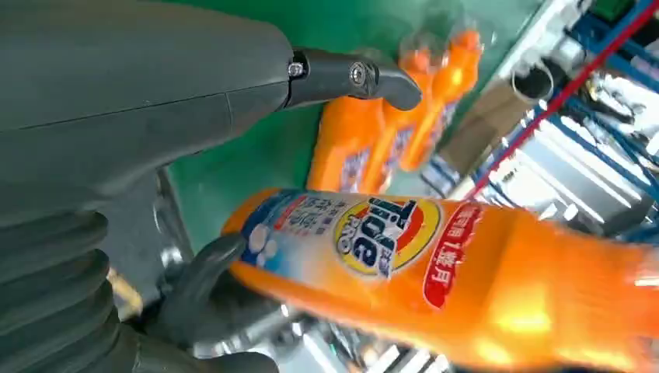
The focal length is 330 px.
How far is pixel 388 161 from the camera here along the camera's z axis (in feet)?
1.71

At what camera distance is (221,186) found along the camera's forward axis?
370 millimetres

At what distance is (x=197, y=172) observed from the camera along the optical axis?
0.33m
